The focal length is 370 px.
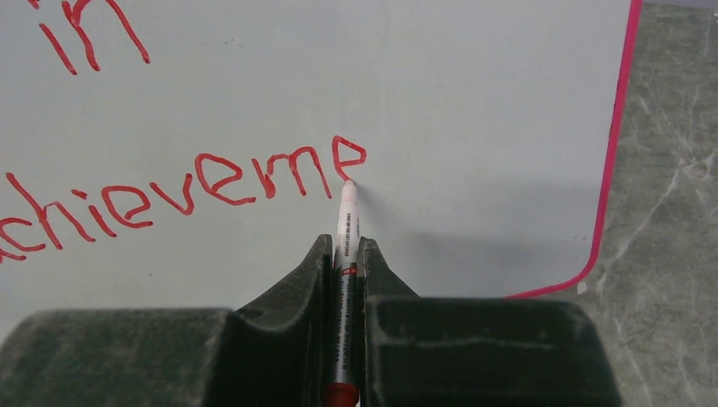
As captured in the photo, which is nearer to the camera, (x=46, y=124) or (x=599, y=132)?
(x=46, y=124)

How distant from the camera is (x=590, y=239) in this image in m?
0.239

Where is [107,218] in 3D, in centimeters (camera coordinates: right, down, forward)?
(-13.9, 0.9, 19.5)

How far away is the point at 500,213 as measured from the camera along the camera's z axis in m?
0.219

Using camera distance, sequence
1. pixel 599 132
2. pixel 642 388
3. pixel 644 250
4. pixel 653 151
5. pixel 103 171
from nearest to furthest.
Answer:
pixel 103 171
pixel 599 132
pixel 642 388
pixel 644 250
pixel 653 151

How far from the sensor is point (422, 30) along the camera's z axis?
0.169m

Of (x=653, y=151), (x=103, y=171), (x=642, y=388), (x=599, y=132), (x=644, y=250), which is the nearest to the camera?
(x=103, y=171)

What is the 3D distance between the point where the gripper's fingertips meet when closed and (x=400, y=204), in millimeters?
67

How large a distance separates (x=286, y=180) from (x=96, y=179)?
95 mm

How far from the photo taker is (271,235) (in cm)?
21.1

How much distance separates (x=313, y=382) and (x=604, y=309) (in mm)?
289

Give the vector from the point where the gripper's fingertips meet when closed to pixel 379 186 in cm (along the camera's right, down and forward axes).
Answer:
(1.3, -2.7, 5.4)

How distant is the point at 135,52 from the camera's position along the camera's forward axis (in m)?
0.159

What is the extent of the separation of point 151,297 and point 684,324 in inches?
15.18

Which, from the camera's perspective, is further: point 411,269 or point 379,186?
point 411,269

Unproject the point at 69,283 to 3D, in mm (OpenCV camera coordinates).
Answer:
(-172, 47, 211)

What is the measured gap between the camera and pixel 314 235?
0.702 ft

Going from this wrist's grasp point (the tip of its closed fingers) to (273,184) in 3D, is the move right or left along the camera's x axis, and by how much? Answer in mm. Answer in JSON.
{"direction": "left", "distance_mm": 44}

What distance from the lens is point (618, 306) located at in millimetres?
289

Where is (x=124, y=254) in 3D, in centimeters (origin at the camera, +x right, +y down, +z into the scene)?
(-13.7, 3.0, 20.6)

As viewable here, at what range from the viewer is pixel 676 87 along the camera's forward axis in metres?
0.392

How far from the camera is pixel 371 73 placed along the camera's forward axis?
17.5cm

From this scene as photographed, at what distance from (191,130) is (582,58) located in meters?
0.197

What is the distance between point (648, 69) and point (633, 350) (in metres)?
0.311

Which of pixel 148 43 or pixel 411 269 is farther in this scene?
pixel 411 269

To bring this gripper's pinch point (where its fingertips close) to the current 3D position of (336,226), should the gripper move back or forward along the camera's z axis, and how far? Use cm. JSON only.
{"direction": "forward", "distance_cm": 6.3}

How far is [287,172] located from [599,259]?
271mm
